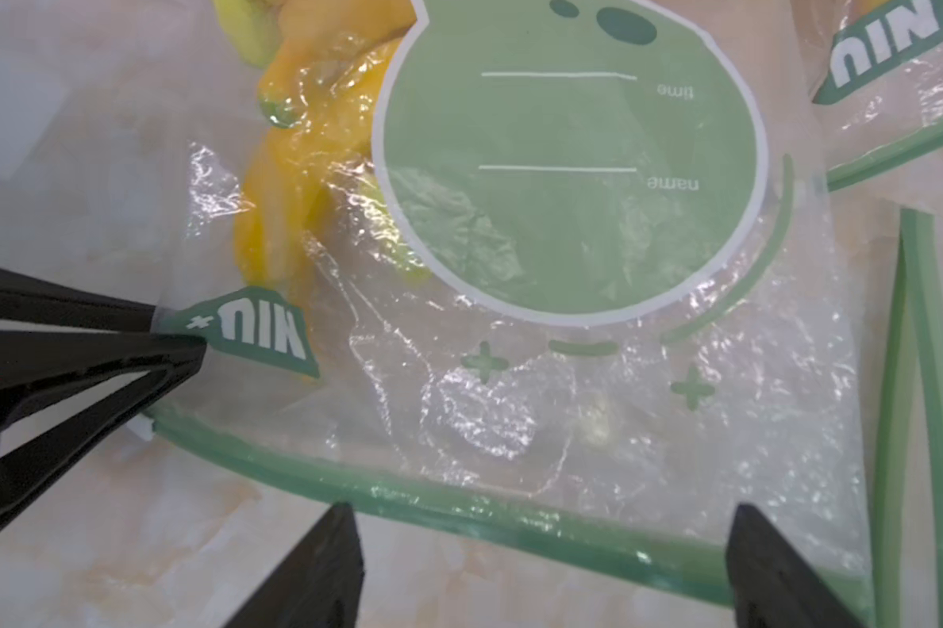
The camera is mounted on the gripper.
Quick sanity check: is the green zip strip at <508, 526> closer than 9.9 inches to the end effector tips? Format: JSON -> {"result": true}
